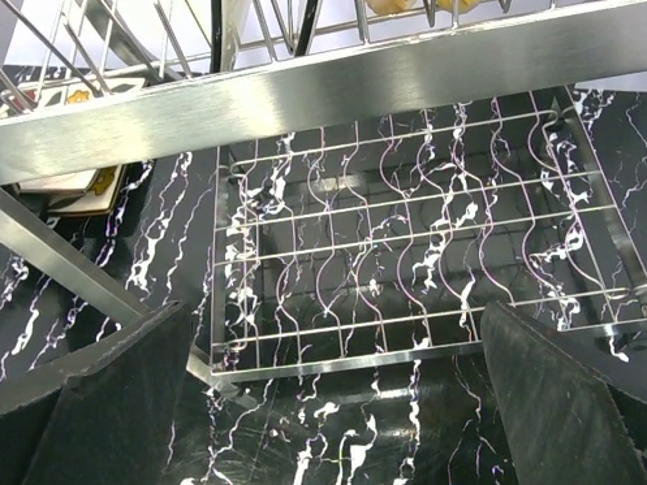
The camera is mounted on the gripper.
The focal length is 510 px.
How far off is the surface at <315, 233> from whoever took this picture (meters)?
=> 0.563 m
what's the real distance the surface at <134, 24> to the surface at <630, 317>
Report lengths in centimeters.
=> 67.6 cm
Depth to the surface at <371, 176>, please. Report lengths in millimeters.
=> 585 mm
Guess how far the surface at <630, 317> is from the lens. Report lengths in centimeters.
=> 45.0 cm
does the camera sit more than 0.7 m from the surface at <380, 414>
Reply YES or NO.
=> NO
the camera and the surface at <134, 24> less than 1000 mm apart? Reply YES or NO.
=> YES
